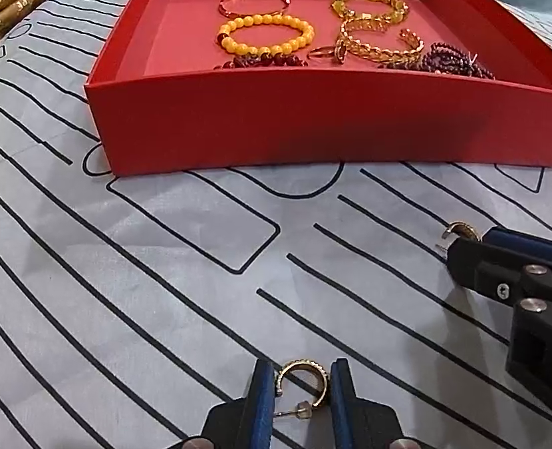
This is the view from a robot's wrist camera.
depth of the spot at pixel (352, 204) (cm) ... 16.8
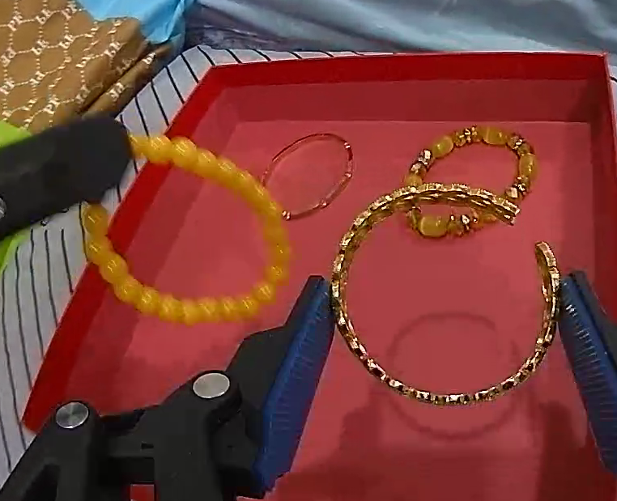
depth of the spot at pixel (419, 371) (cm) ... 20.3
